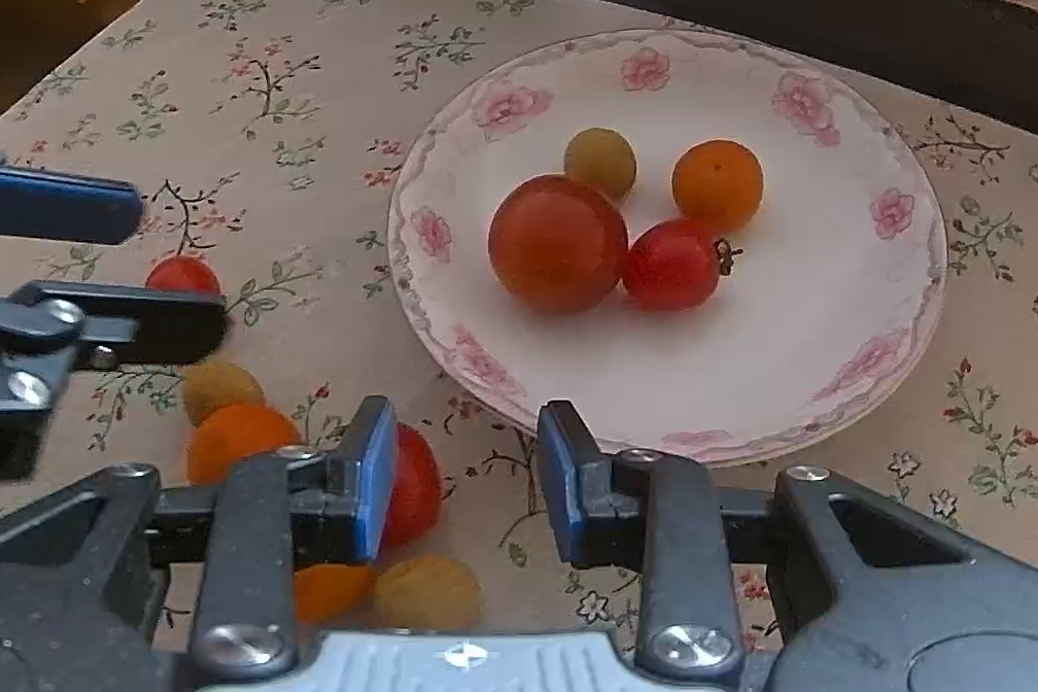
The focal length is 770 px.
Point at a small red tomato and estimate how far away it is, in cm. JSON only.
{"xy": [675, 264], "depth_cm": 22.9}
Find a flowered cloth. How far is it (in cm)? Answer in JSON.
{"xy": [252, 61], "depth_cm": 37.8}
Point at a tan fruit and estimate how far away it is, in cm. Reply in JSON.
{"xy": [427, 593], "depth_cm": 18.2}
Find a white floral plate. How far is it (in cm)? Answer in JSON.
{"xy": [829, 277], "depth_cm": 23.8}
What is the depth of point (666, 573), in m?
0.068
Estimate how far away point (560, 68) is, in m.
0.297
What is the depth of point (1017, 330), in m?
0.219
